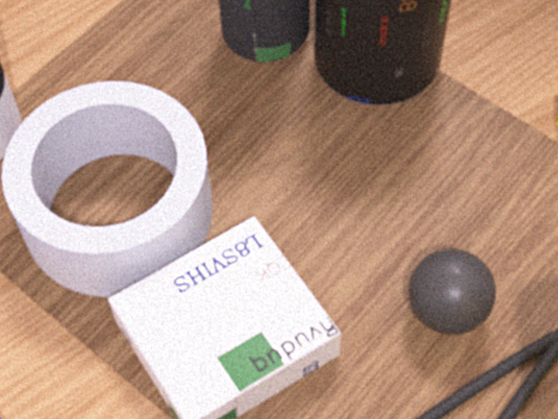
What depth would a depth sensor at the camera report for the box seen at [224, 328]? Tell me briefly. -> The estimated depth of the box seen at [224, 328] from the camera is 51.6 cm.
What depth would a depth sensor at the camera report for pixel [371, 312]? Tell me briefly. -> The estimated depth of pixel [371, 312] from the camera is 55.0 cm.
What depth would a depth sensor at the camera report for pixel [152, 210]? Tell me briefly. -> The estimated depth of pixel [152, 210] from the camera is 52.8 cm.
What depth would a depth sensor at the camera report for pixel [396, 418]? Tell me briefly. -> The estimated depth of pixel [396, 418] from the camera is 52.0 cm.
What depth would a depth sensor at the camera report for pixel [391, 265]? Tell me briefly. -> The estimated depth of pixel [391, 265] from the camera is 56.4 cm.
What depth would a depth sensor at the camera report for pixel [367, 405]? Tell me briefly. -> The estimated depth of pixel [367, 405] from the camera is 52.4 cm.
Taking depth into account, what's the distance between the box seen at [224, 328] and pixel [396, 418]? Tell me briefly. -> From the box seen at [224, 328] to pixel [396, 418] it is 9.4 cm.
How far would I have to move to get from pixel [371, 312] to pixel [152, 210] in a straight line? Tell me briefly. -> The estimated distance from pixel [152, 210] to pixel [371, 312] is 12.4 cm.
